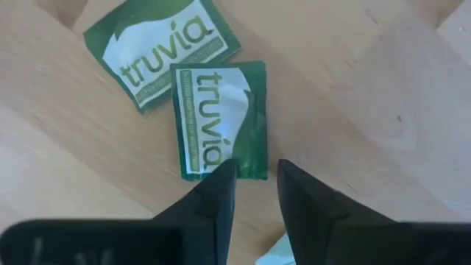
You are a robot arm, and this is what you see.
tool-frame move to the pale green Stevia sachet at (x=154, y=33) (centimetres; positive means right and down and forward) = (-4.3, -5.9, 1.0)
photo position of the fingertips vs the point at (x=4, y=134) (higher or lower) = lower
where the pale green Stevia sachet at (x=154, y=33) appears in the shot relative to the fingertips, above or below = above
